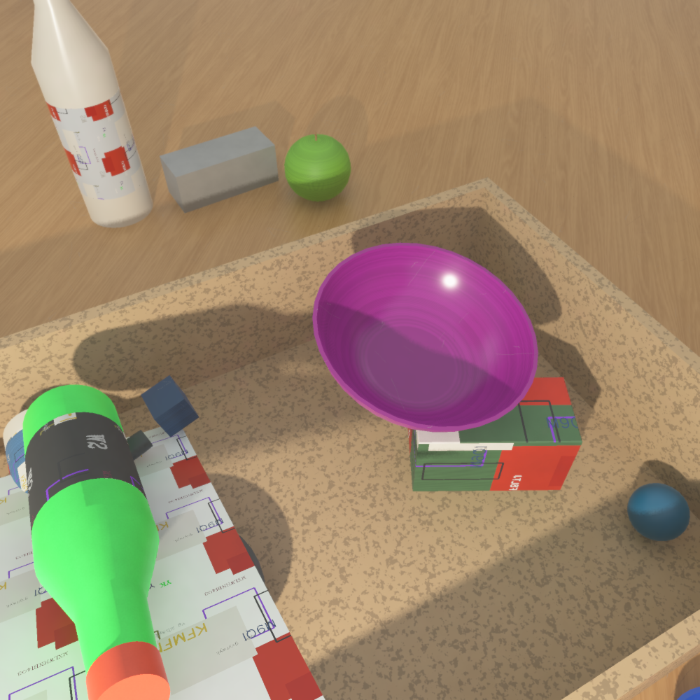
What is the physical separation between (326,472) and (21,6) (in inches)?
46.86

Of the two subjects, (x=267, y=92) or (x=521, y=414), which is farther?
(x=267, y=92)

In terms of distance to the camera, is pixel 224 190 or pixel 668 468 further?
pixel 224 190

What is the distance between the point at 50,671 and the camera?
303 mm

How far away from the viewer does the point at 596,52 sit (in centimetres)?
106.0

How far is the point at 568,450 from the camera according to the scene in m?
0.48

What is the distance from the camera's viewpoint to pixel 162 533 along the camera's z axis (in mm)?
385

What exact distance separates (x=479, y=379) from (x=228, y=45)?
2.847 feet

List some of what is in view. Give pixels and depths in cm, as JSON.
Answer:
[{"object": "block", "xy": [169, 406], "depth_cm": 47.3}]

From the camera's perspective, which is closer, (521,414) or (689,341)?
(521,414)

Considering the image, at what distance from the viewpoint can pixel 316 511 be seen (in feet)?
1.68

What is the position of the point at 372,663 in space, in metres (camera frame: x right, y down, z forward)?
(0.015, 0.214, 0.435)

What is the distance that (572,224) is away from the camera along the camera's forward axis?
0.76 meters

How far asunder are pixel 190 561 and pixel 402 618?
0.571 feet

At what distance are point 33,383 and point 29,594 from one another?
0.674ft

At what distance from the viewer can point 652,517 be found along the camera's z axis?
466 mm

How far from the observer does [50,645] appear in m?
0.32

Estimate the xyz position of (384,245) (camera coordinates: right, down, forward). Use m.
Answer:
(0.027, -0.083, 0.506)
